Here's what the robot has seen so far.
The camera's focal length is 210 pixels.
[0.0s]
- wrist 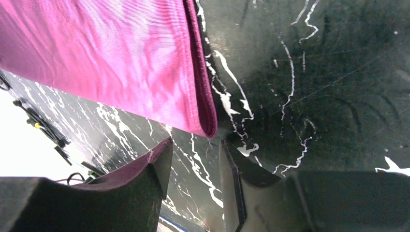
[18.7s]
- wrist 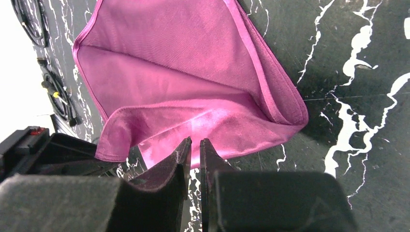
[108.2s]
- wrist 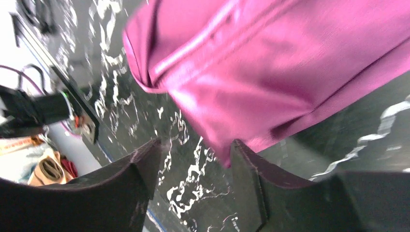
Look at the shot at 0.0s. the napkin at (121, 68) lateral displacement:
5.8 cm to the left
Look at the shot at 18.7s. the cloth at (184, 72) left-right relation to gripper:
left
